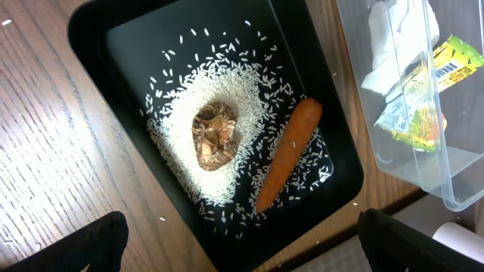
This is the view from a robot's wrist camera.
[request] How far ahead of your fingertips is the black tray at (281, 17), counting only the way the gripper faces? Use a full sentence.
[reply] To be level with the black tray at (281, 17), the gripper must still advance 8.0 in.
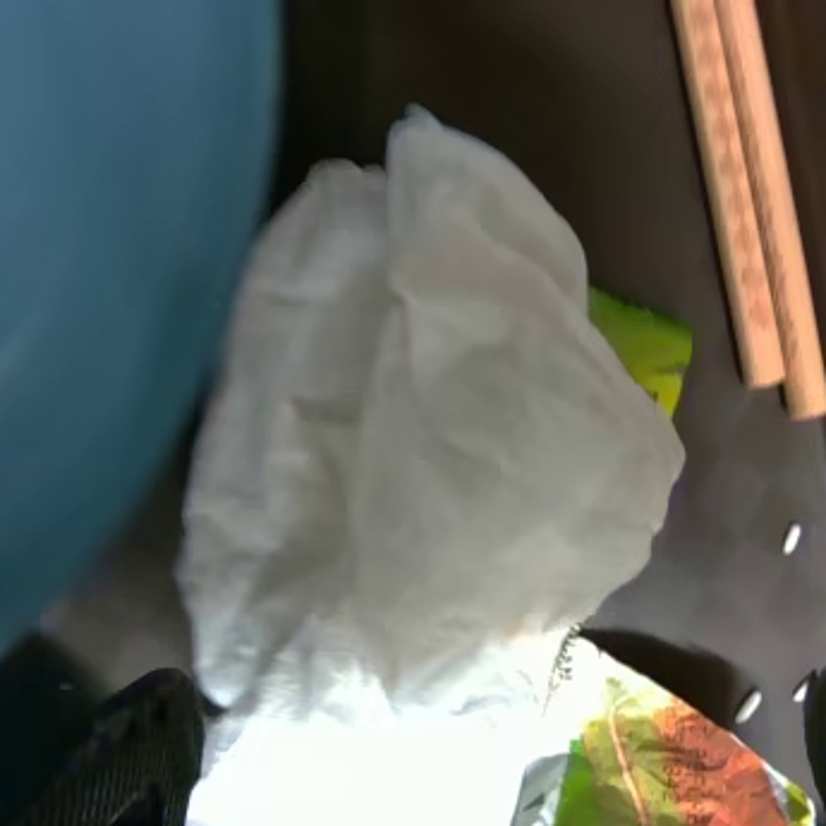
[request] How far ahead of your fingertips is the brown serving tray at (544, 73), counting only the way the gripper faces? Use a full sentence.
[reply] To be level with the brown serving tray at (544, 73), the gripper must still advance 3.6 in.
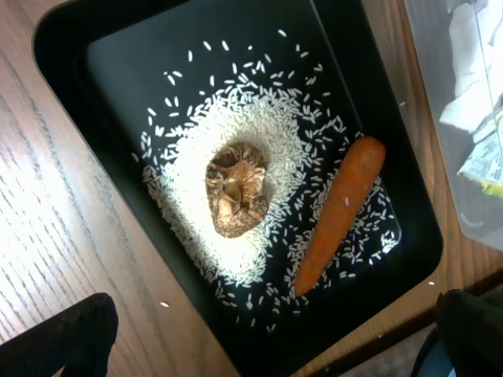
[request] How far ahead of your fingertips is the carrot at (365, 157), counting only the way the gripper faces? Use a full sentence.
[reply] To be level with the carrot at (365, 157), the gripper must still advance 6.5 in.
